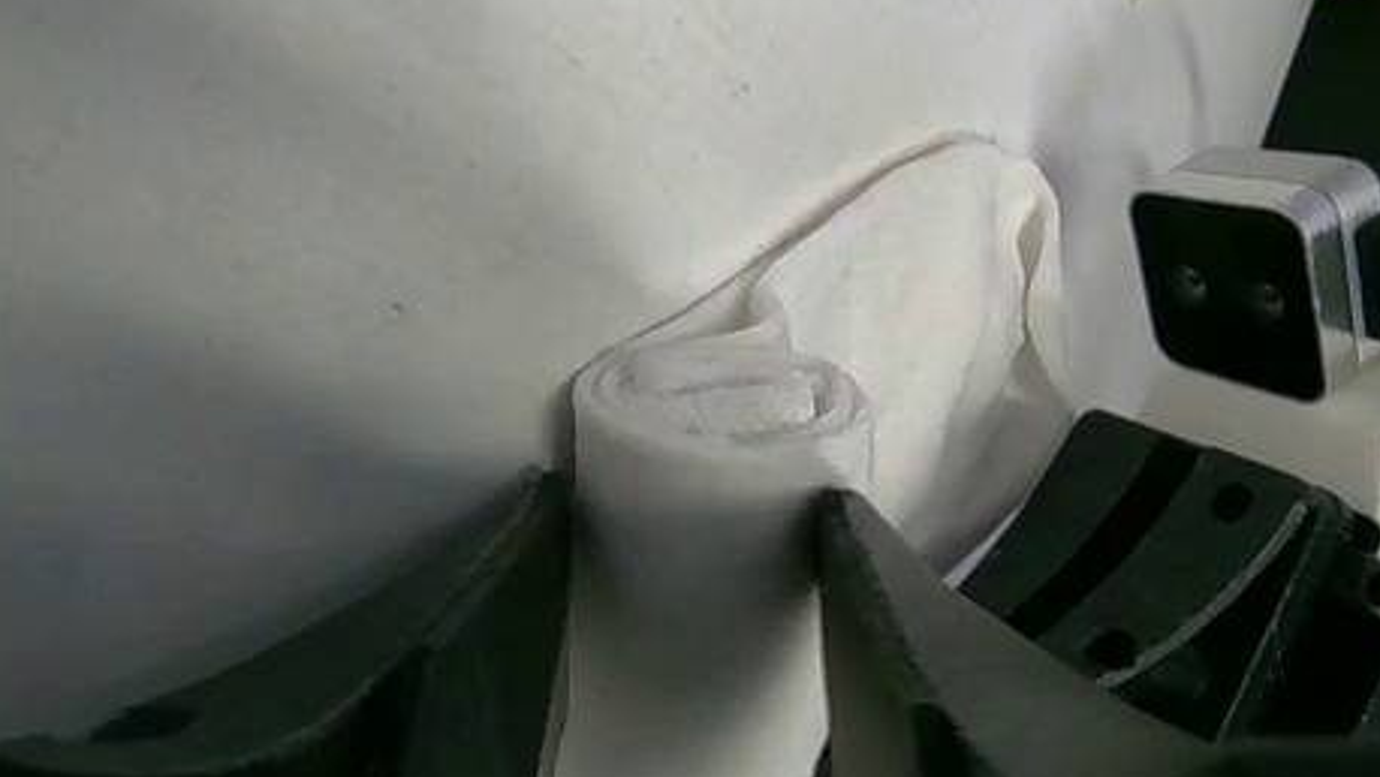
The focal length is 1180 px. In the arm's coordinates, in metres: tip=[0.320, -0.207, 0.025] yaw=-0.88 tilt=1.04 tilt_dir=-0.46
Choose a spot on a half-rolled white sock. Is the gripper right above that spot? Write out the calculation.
Half-rolled white sock: at (706, 429)
Where the gripper would land: (684, 509)
Gap right in the image ≈ -0.001 m
Gap up in the image ≈ 0.013 m
Image right, in the arm's axes = (cos(yaw), sin(yaw)) = (cos(-0.88), sin(-0.88)) = (0.637, -0.771)
Image up, in the arm's axes = (-sin(yaw), cos(yaw)) = (0.771, 0.637)
Move = gap right · image right + gap up · image up = -0.001 · (0.637, -0.771) + 0.013 · (0.771, 0.637) = (0.009, 0.009) m
Goal = tip + move = (0.320, -0.207) + (0.009, 0.009) = (0.329, -0.198) m
Distance to move = √(0.009² + 0.009²) = 0.013 m
Lined up (within 0.02 m)? 0.013 < 0.02, so yes
